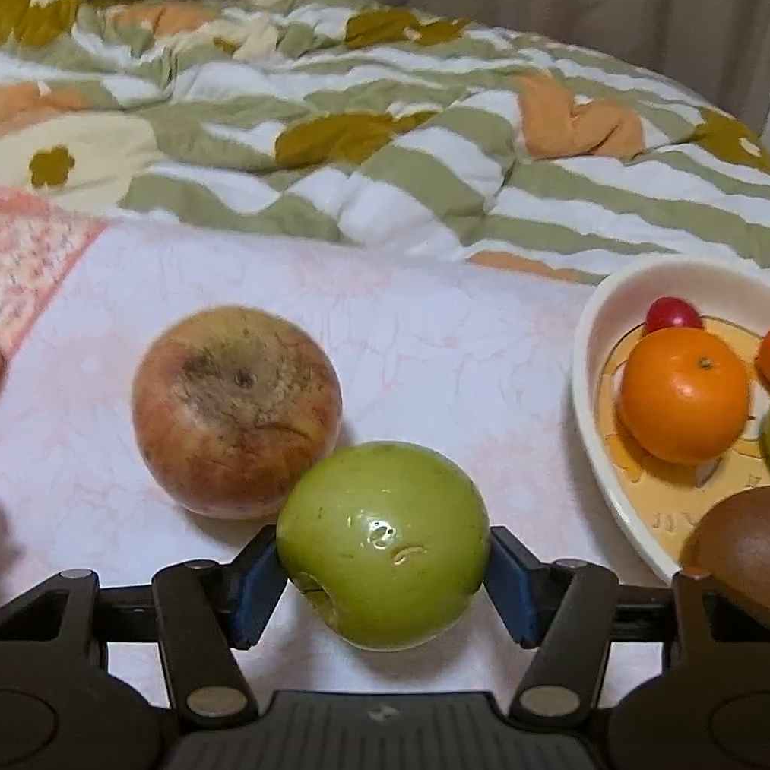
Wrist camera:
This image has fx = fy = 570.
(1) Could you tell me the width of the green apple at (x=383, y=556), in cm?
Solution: ~4.5 centimetres
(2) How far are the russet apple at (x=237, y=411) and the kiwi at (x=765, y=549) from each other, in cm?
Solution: ~18.3 centimetres
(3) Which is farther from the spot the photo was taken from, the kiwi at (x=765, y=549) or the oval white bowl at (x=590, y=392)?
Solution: the oval white bowl
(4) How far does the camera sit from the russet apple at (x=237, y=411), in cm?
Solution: ~16.0 centimetres
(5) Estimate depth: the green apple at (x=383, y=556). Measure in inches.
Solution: ~4.4 inches
